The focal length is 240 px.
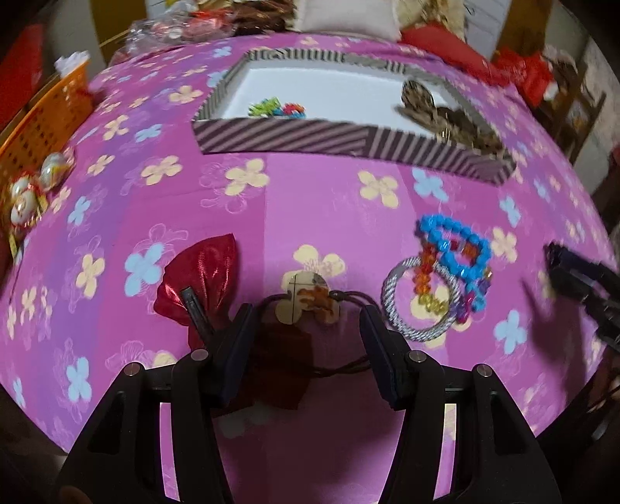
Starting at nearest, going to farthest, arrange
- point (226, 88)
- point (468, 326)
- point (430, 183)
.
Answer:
1. point (468, 326)
2. point (430, 183)
3. point (226, 88)

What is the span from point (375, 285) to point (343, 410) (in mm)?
79

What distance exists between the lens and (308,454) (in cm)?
9.8

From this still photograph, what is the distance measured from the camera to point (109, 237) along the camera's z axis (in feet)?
0.50

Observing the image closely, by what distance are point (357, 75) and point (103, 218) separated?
1.264 ft

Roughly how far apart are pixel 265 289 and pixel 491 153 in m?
0.27

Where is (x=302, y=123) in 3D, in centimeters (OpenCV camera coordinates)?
(-0.3, -10.0, 16.6)

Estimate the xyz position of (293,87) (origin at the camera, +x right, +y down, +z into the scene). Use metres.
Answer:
(-0.018, -0.216, 0.256)

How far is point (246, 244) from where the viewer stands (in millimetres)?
154

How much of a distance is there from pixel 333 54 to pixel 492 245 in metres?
0.34

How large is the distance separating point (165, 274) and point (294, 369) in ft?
0.30

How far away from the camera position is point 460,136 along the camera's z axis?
0.20 metres

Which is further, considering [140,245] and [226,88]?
[226,88]

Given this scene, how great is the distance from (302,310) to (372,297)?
44 mm

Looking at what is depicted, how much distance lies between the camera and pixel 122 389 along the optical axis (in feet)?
0.17

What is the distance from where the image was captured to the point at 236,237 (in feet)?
0.51

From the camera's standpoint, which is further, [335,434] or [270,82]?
[270,82]

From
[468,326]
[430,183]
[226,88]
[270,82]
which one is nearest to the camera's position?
[468,326]

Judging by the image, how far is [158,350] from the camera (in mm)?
119

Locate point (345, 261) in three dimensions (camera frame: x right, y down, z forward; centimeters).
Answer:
(2.5, 0.5, 15.2)

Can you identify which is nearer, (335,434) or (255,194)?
(335,434)

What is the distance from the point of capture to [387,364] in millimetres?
75

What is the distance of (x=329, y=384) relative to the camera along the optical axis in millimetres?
118
